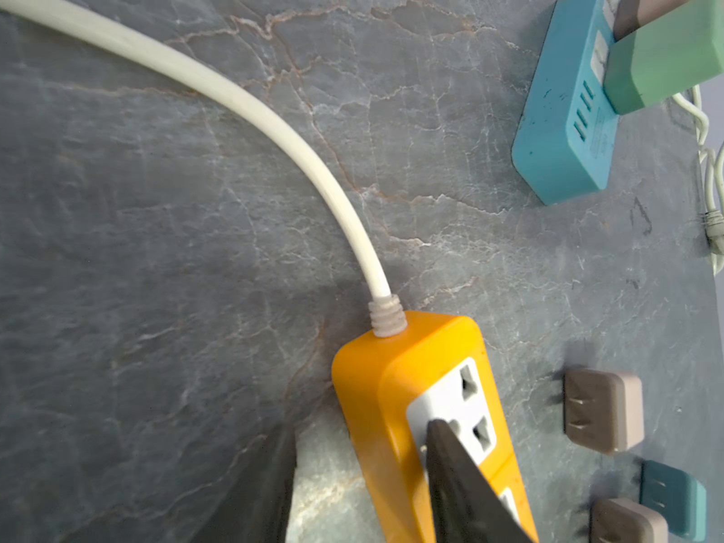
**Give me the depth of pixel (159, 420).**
It's 3.4 in away.

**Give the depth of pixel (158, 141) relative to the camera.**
It's 3.6 in away.

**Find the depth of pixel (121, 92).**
The depth is 3.4 in.

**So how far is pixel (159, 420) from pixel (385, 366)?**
About 2.6 in, straight-line.

